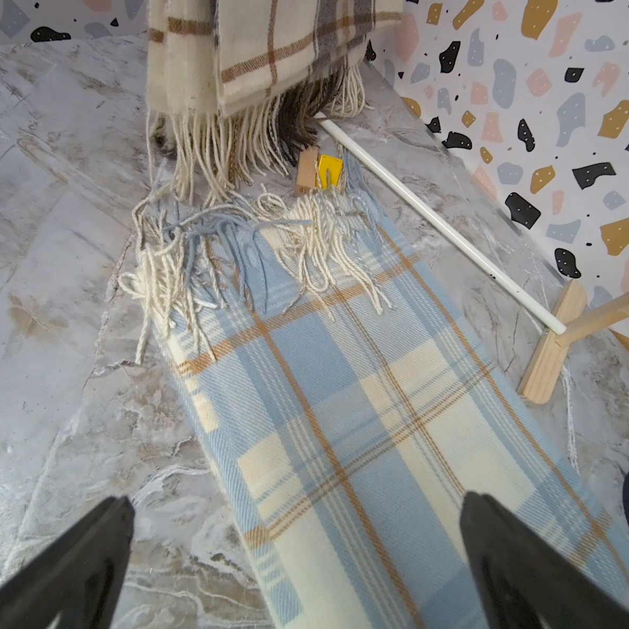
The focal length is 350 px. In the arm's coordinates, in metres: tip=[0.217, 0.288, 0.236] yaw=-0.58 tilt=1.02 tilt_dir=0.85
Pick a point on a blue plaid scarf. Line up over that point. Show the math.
Blue plaid scarf: pixel (349, 424)
Where the gripper would land: (238, 530)
Offset right in the image ≈ 0.092 m
Offset up in the image ≈ 0.081 m
Image right, in the arm's axes = (cos(yaw), sin(yaw)) = (cos(-0.58), sin(-0.58)) = (0.836, -0.548)
Image up, in the arm's axes = (-sin(yaw), cos(yaw)) = (0.548, 0.836)
Move = offset right × image right + offset up × image up = 0.092 × (0.836, -0.548) + 0.081 × (0.548, 0.836) = (0.121, 0.017) m
Goal = tip + move = (0.217, 0.288) + (0.121, 0.017) = (0.338, 0.305) m
Distance to move = √(0.121² + 0.017²) = 0.122 m
Lined up already (within 0.02 m)? 0.122 ≥ 0.02, so no
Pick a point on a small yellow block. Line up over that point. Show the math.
Small yellow block: pixel (329, 170)
Where the gripper would land: (238, 530)
Offset right in the image ≈ 0.075 m
Offset up in the image ≈ 0.374 m
Image right, in the arm's axes = (cos(yaw), sin(yaw)) = (cos(-0.58), sin(-0.58)) = (0.836, -0.548)
Image up, in the arm's axes = (-sin(yaw), cos(yaw)) = (0.548, 0.836)
Move = offset right × image right + offset up × image up = 0.075 × (0.836, -0.548) + 0.374 × (0.548, 0.836) = (0.268, 0.272) m
Goal = tip + move = (0.217, 0.288) + (0.268, 0.272) = (0.485, 0.560) m
Distance to move = √(0.268² + 0.272²) = 0.382 m
Lined up already (within 0.02 m)? 0.382 ≥ 0.02, so no
